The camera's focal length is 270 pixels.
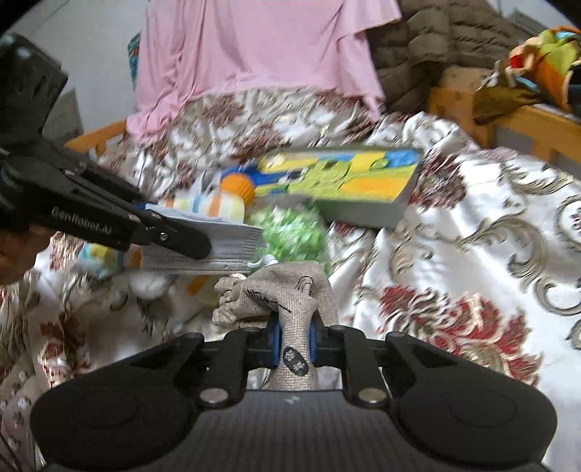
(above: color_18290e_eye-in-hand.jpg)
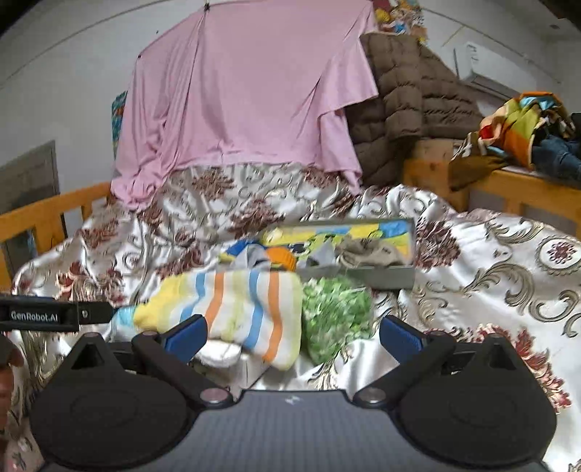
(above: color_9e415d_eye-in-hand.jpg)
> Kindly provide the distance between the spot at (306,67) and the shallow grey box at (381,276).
1164mm
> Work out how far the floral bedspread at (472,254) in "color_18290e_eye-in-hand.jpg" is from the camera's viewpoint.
256mm
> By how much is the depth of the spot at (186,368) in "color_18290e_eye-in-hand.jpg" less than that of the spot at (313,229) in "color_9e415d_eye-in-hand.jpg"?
603mm
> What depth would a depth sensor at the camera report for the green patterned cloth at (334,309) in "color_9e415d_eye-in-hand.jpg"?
306mm
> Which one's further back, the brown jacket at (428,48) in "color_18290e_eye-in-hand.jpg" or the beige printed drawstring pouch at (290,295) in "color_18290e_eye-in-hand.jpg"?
the brown jacket
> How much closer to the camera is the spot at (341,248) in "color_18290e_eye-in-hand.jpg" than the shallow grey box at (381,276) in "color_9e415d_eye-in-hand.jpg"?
59mm
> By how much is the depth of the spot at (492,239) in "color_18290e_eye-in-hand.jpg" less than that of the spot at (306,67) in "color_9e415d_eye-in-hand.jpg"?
835mm
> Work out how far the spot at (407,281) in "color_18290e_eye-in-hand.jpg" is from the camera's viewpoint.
251mm
